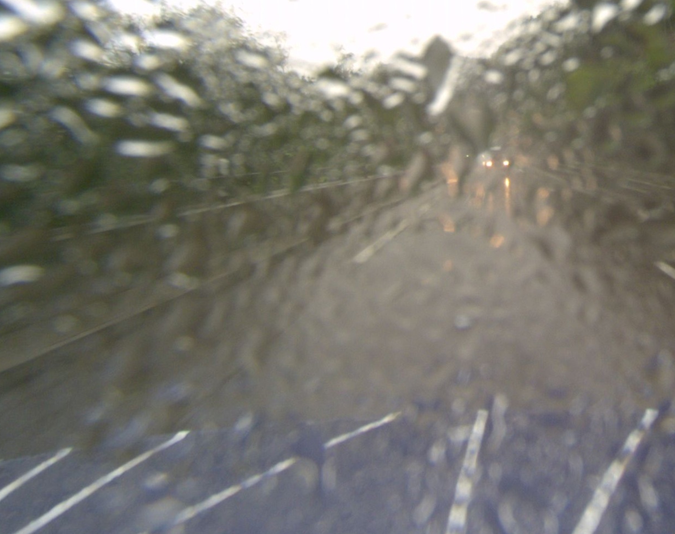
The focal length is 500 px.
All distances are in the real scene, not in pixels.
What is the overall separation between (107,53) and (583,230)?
448 inches

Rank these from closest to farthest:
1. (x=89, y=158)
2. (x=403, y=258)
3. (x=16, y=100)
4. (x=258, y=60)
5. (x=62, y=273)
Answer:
1. (x=62, y=273)
2. (x=403, y=258)
3. (x=89, y=158)
4. (x=16, y=100)
5. (x=258, y=60)

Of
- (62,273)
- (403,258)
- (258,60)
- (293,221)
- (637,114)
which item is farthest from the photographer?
(637,114)

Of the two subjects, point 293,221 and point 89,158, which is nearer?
point 293,221

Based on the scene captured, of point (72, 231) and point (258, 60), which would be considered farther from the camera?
point (258, 60)

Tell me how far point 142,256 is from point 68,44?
712 centimetres

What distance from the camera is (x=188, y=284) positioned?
7.18 metres

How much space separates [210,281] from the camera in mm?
7247

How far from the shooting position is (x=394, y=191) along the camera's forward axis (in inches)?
703

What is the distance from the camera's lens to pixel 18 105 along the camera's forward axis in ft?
34.7

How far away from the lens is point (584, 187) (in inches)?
637

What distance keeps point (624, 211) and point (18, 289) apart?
34.1 feet

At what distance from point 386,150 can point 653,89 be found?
60.4 ft

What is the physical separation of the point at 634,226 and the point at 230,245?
22.9 feet

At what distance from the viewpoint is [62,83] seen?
1087 centimetres

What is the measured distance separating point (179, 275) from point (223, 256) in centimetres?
96

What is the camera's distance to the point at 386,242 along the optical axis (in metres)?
9.74

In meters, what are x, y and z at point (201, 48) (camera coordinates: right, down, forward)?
(-4.08, -6.84, 16.43)

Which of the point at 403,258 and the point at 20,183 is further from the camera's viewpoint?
the point at 20,183

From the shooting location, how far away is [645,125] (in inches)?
907

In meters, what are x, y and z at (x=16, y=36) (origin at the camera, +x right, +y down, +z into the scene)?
(-6.19, -4.75, 11.55)

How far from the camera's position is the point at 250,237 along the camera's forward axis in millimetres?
8671

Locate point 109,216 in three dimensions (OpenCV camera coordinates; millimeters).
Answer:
(-4004, -1077, 10954)
